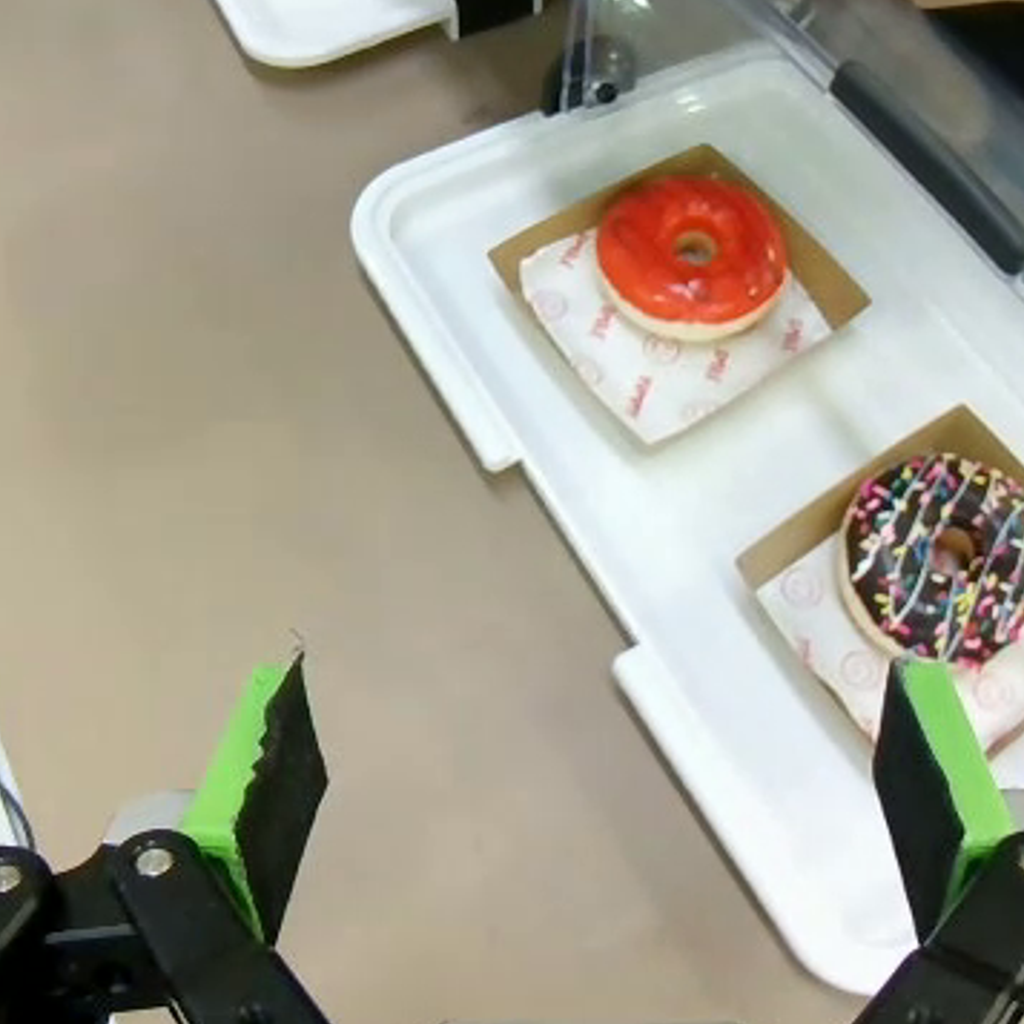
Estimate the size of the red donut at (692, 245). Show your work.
Actual size ≈ 9.1 cm
Edges: (598, 258), (784, 258)
Size in pixels = 784 - 598 = 186 px
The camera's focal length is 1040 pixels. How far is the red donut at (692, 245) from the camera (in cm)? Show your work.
Distance from the camera = focal length · actual size / size in pixels = 1040 · 9.1 / 186 = 50.9 cm
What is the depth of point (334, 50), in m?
0.576
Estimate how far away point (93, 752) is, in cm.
39.5
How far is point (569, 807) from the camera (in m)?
0.397
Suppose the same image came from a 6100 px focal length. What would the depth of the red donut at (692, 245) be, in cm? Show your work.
Distance from the camera = focal length · actual size / size in pixels = 6100 · 9.1 / 186 = 298.4 cm
